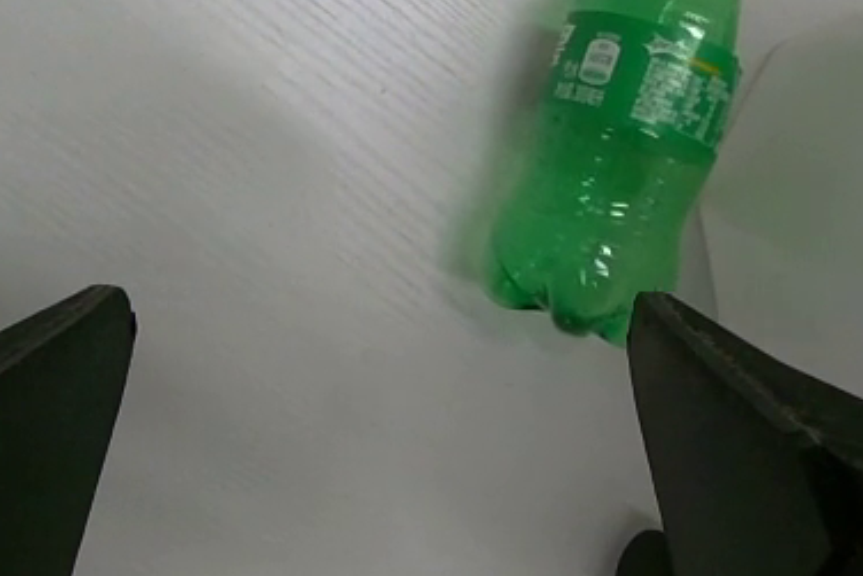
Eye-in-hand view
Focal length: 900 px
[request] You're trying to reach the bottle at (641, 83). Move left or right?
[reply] right
